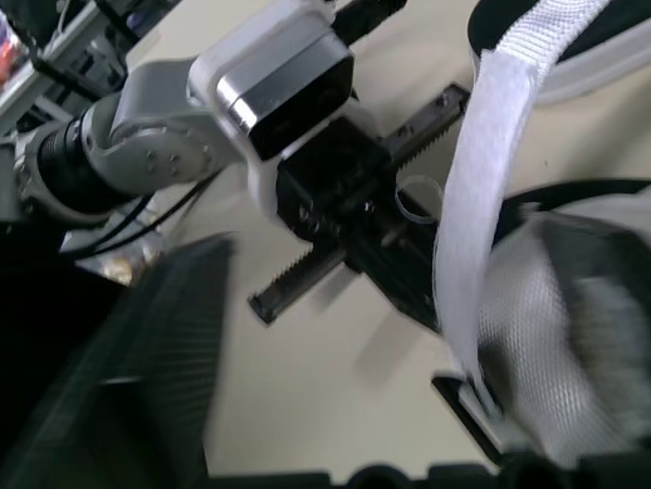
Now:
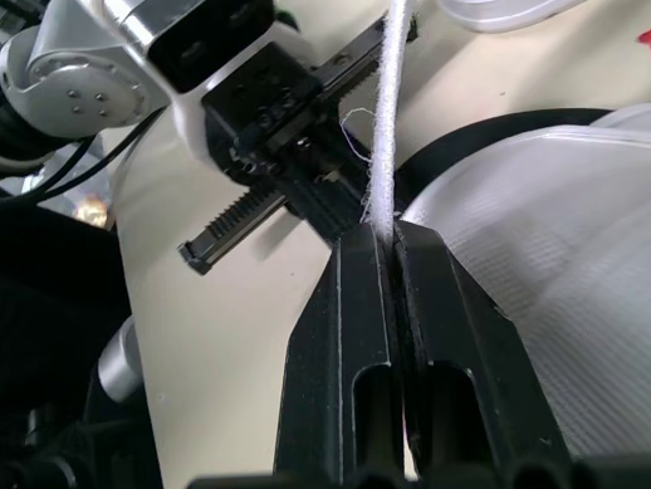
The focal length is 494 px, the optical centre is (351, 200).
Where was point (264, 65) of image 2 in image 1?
[336, 137]
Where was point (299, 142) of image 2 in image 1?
[366, 206]
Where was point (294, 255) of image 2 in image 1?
[352, 308]
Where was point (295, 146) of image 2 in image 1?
[362, 210]
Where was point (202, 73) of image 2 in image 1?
[282, 144]
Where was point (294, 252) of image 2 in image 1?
[352, 304]
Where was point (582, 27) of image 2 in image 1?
[618, 103]
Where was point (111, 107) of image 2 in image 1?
[181, 167]
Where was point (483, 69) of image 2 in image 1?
[527, 140]
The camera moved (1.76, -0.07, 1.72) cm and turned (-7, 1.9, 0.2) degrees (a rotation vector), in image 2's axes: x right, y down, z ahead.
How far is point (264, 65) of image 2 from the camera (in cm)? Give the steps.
In image 1: (336, 137)
Lens distortion: small
Without the rotation = (336, 137) rotated by (7, -1.9, -0.2) degrees = (319, 74)
Parallax in x = 319 - 264 = 55 px
Pixels from centre = 319 - 351 = -32 px
Depth = (focal length * move right - pixels from centre * move ahead) / parallax = (494 * 1.76 - (-32) * 1.72) / 55 = (869.44 - (-55.04)) / 55 = 924.48 / 55 = 16.8 cm
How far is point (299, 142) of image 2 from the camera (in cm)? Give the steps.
In image 1: (366, 206)
Lens distortion: small
Without the rotation = (366, 206) rotated by (7, -1.9, -0.2) degrees = (350, 145)
Parallax in x = 350 - 299 = 51 px
Pixels from centre = 350 - 351 = -1 px
Depth = (focal length * move right - pixels from centre * move ahead) / parallax = (494 * 1.76 - (-1) * 1.72) / 51 = (869.44 - (-1.72)) / 51 = 871.16 / 51 = 17.1 cm
